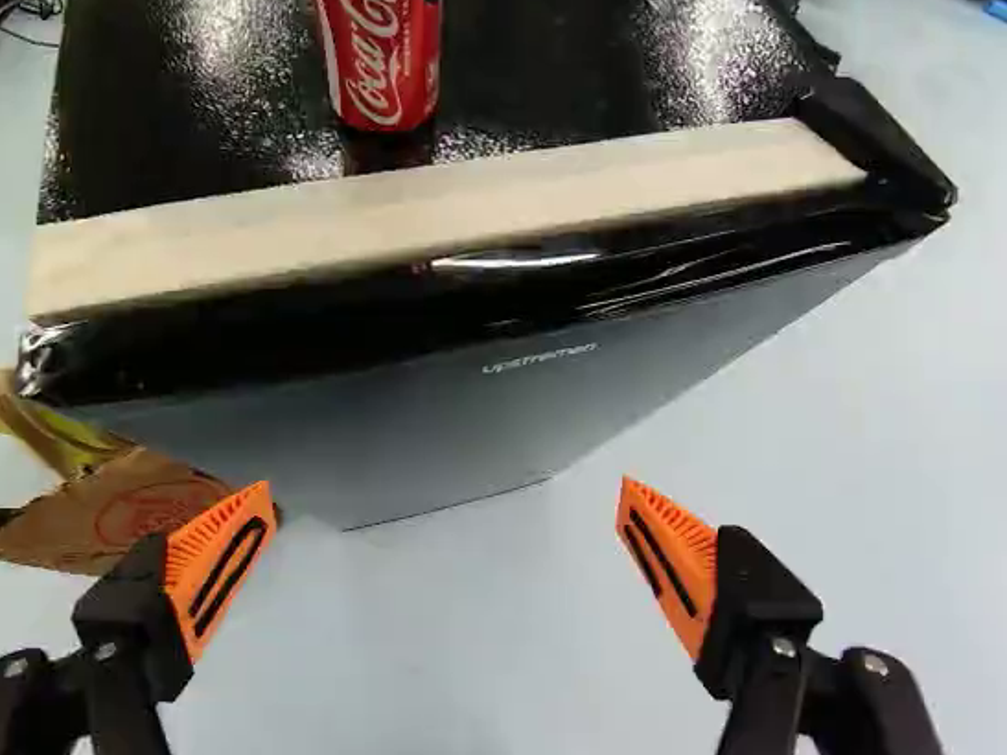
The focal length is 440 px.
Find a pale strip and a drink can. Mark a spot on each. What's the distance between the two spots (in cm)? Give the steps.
Pale strip: at (442, 203), depth ≈ 21.8 cm
Drink can: at (385, 46), depth ≈ 20.1 cm
Gap across the image ≈ 7.0 cm
Depth gap = 21.8 - 20.1 = 1.7 cm
Straight-line distance = √(gap across the image² + depth gap²) = √(7.0² + 1.7²) = 7.2 cm
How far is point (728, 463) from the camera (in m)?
1.016
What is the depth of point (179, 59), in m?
0.251
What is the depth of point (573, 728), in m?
0.812
